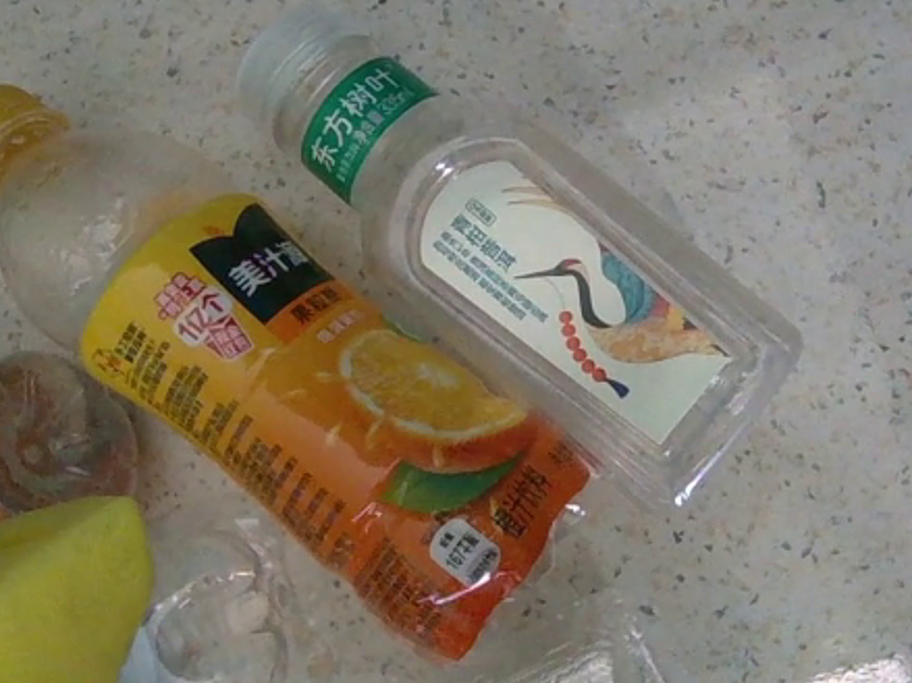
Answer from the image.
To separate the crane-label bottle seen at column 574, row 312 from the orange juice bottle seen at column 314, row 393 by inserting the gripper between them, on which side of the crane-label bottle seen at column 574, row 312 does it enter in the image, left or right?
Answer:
Left.
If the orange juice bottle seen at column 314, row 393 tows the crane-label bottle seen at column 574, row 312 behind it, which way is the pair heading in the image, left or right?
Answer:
Left.
